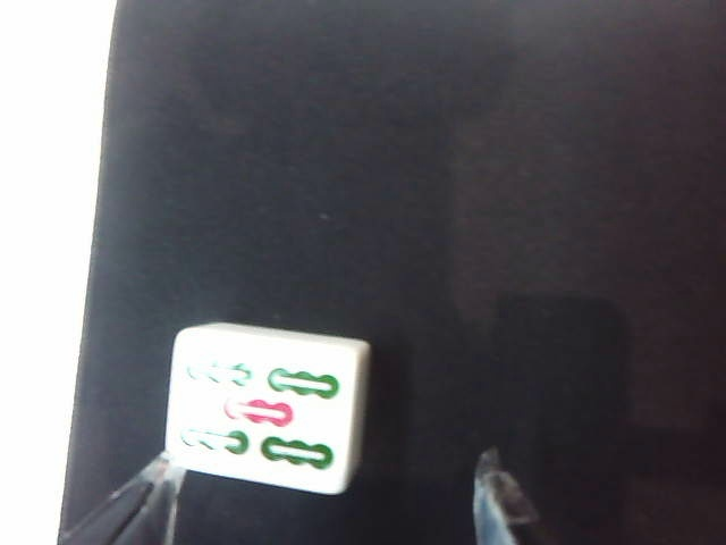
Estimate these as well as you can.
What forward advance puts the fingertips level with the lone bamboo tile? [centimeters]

approx. 2.7 cm

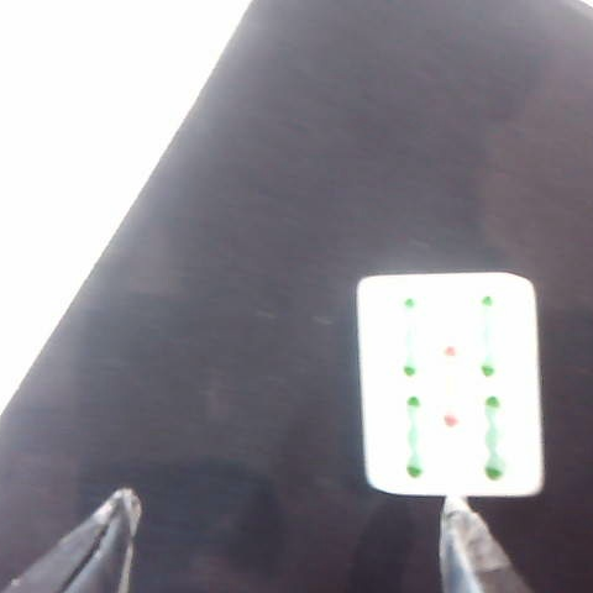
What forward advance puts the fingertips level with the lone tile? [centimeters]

approx. 2.9 cm

